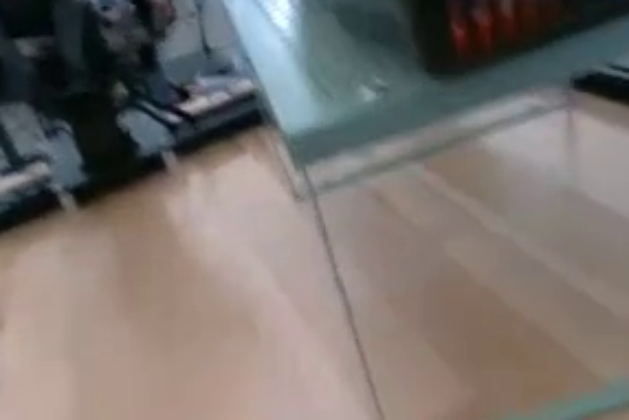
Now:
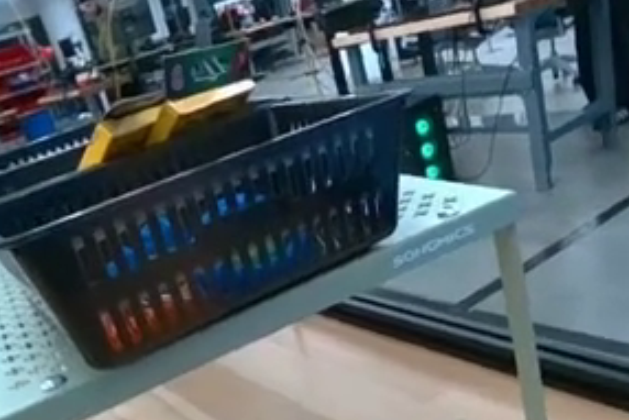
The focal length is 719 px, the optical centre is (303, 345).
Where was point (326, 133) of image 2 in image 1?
out of view
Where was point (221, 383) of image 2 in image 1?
[477, 163]
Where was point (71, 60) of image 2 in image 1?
out of view
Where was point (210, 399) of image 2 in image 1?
[465, 178]
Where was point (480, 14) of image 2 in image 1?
out of view
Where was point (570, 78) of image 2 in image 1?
out of view
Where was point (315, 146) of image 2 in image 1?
out of view
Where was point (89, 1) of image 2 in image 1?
out of view
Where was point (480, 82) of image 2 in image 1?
out of view
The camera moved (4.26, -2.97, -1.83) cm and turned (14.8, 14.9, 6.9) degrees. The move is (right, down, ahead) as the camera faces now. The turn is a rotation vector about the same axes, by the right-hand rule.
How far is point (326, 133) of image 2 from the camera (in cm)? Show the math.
Match in image 1: out of view, so can't triangulate
Estimated depth ≈ 24.6 cm
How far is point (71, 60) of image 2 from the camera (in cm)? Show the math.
Match in image 1: out of view, so can't triangulate
Estimated depth ≈ 411.7 cm
